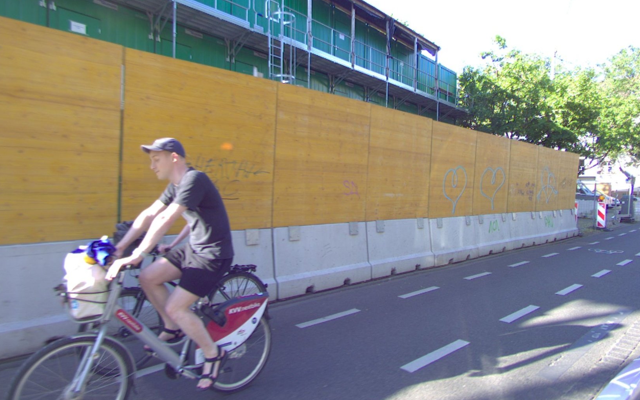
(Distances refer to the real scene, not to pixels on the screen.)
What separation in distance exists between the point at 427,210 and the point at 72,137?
21.1ft

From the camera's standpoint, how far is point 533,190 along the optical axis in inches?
474

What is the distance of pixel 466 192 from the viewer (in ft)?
30.5

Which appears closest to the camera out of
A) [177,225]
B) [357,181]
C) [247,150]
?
[177,225]

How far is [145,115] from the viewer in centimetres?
435

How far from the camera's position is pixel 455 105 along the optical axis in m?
22.2

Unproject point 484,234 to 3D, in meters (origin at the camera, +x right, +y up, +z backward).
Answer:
(4.13, -0.82, -9.88)

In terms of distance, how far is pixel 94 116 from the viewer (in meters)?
4.01

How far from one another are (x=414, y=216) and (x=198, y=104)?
4864mm

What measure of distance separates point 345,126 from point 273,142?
1424 mm

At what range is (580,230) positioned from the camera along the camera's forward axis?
14808 mm

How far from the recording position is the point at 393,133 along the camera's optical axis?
7.24m

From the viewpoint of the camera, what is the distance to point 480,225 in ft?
32.1

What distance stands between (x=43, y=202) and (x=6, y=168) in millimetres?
424

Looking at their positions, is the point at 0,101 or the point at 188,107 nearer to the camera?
the point at 0,101

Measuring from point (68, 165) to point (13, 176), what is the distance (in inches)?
17.9

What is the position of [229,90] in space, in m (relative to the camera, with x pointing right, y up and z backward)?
(-1.17, 1.36, -4.97)

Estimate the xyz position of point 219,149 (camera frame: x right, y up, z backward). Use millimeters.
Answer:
(-1289, 620, -4957)

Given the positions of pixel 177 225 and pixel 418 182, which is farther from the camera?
pixel 418 182

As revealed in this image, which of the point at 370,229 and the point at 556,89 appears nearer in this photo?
the point at 370,229

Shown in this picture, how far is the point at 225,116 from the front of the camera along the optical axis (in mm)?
4947

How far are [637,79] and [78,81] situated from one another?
68348 millimetres

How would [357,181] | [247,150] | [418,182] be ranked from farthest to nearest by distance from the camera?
1. [418,182]
2. [357,181]
3. [247,150]
